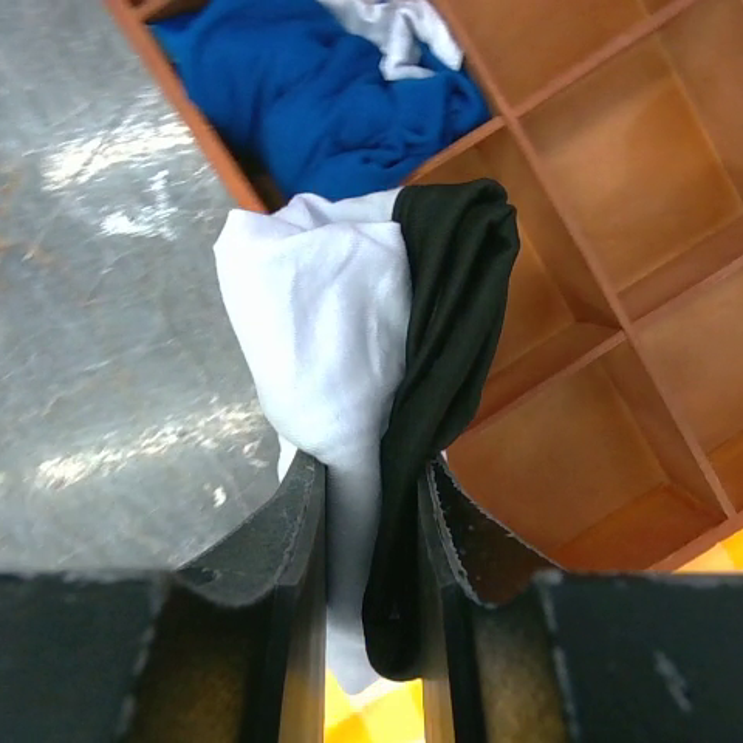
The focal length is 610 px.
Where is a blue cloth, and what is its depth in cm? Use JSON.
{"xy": [291, 89], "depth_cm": 18.6}
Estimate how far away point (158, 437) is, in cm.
25.4
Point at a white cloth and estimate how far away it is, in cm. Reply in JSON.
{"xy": [313, 274], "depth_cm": 12.4}
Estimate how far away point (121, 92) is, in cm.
22.8
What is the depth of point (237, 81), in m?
0.18
